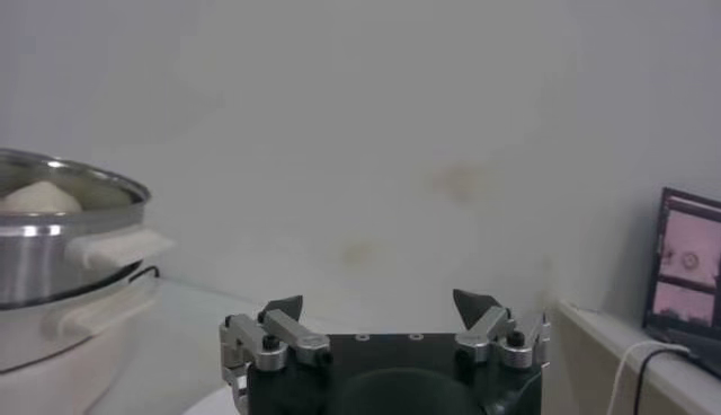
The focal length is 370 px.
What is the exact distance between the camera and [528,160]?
68.6cm

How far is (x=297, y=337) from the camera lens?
0.505 feet

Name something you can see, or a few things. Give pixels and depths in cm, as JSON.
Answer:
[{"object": "screen", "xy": [687, 262], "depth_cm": 64.0}]

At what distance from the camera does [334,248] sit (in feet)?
2.315

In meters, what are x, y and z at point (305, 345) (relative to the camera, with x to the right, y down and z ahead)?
(-0.023, 0.052, 0.148)

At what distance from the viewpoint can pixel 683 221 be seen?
25.50 inches

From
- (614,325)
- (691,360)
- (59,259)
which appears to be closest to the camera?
(59,259)

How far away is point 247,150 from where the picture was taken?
694 mm

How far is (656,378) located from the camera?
449 millimetres

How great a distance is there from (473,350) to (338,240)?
564 millimetres

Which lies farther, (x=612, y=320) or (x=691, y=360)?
(x=612, y=320)

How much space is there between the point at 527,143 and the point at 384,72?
11.57 inches

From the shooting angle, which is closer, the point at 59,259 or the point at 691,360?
the point at 59,259

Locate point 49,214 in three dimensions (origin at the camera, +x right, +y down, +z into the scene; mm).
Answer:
(-242, 0, 282)

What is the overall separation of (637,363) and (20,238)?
0.669 metres

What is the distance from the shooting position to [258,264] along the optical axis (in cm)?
70.9

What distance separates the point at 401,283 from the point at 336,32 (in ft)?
1.570

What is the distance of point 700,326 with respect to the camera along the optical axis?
2.054ft
